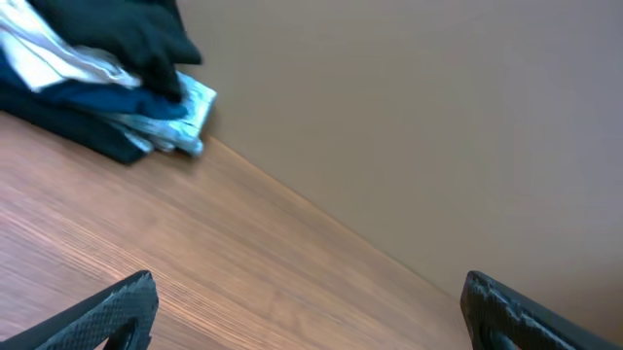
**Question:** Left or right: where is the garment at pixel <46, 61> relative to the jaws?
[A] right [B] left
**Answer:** B

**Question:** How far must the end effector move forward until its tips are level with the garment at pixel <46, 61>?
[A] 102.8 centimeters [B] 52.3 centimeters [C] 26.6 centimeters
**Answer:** C

